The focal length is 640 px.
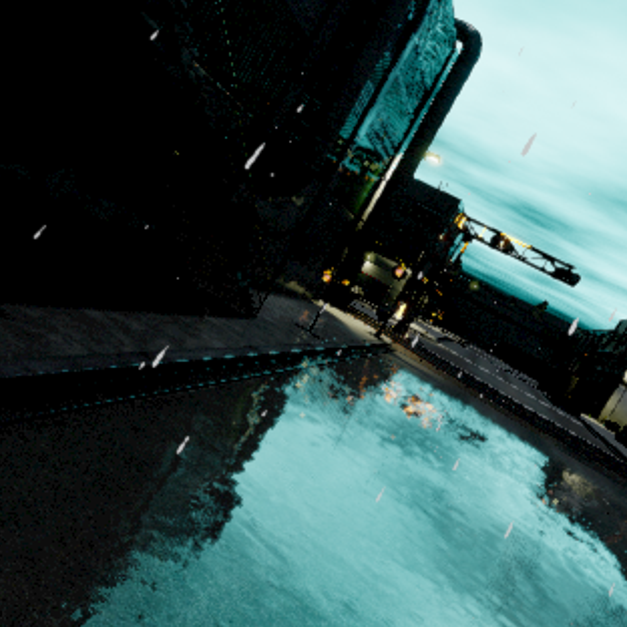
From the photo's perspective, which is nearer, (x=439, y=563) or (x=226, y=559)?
(x=226, y=559)

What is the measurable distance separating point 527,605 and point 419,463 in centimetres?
457

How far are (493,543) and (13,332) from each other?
8.66 meters

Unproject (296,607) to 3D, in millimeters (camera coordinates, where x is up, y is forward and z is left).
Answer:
(-2645, 6254, 212)

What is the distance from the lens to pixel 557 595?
36.7 feet

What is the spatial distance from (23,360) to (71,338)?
5.27 ft

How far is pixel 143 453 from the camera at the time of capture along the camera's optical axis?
7.28 metres

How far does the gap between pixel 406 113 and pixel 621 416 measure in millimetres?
66799

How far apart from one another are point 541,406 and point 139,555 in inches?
2235

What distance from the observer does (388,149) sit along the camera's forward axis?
32.7m

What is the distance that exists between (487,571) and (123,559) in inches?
261

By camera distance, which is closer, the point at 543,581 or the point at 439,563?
the point at 439,563

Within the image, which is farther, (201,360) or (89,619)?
(201,360)

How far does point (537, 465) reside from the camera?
23.8 m

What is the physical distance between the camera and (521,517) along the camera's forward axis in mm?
14935

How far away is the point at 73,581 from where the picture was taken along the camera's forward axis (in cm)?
473

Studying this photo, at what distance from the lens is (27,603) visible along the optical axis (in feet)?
14.0

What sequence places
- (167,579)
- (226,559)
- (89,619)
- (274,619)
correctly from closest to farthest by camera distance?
1. (89,619)
2. (167,579)
3. (274,619)
4. (226,559)

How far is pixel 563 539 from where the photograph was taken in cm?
1520

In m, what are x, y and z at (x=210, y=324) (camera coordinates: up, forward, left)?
(-0.20, 14.38, 2.39)

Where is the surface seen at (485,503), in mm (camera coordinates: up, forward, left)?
(-3758, 14295, -3355)

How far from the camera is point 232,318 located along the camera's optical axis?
1659 cm

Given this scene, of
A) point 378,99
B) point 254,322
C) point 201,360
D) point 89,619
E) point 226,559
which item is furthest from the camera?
point 378,99
